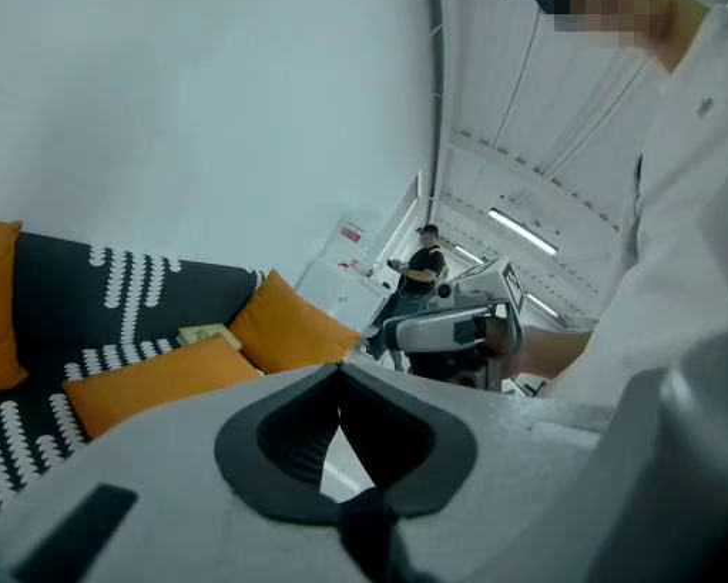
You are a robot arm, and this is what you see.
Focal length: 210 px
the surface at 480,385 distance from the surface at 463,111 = 8.8 feet
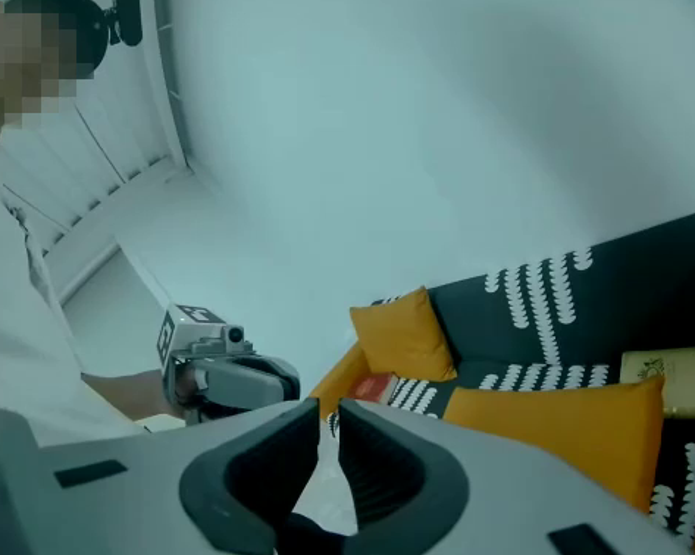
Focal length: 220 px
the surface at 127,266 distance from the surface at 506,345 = 8.3 feet
